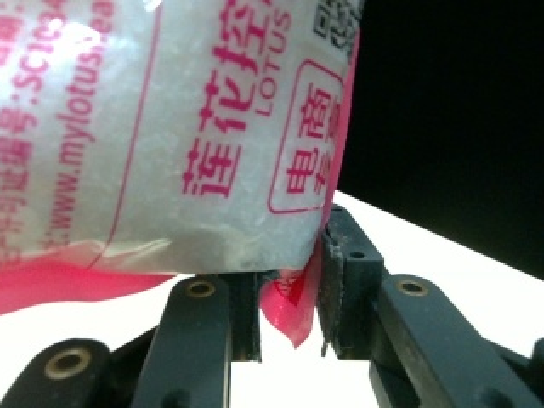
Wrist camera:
Question: How far off is the point at (373, 330) from whoever took this picture? Tell me briefly.
Answer: The point at (373, 330) sits about 7.8 centimetres away.

Question: Which is nearer to the camera, would you say: the point at (320, 243) or the point at (204, 165)? Tell me briefly.
Answer: The point at (204, 165), I think.

Question: How far into the scene is the point at (300, 182), counting from the camera? Tell me briefly.
Answer: The camera is 7.4 centimetres from the point at (300, 182).

Question: Camera distance of the point at (323, 116)? Tell me briefly.
Answer: The depth is 7.3 centimetres.

Question: what's the real distance the point at (85, 158) to the point at (323, 116)
Tell me briefly.
Answer: It comes to 4.4 centimetres.

Question: Tell me how far into the scene the point at (85, 158) sits, measured from the camera. Tell me briefly.
Answer: It's roughly 5.4 centimetres from the lens.

Question: How far from the camera would you say the point at (198, 177) is? Tell me briefly.
Answer: 6.3 centimetres or so.

